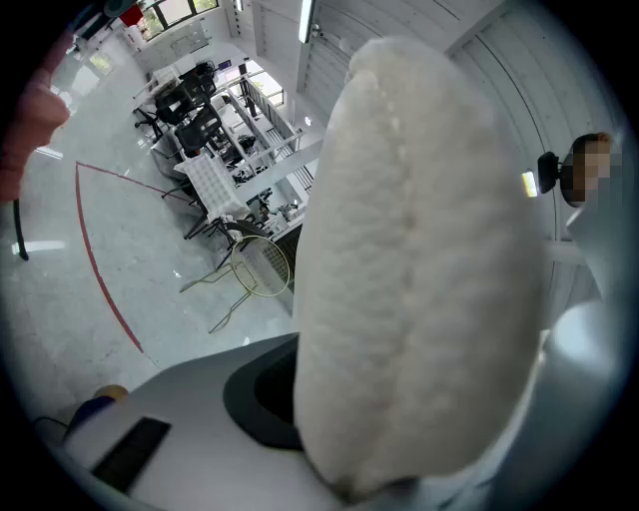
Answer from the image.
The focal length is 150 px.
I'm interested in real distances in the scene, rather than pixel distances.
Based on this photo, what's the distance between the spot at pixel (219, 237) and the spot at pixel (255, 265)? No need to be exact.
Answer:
~82 centimetres
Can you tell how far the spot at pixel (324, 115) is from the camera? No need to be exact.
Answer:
~227 centimetres
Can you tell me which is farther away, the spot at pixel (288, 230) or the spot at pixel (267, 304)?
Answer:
The spot at pixel (288, 230)
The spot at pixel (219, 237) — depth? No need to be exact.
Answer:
~191 centimetres
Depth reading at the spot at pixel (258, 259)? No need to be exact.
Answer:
~251 centimetres
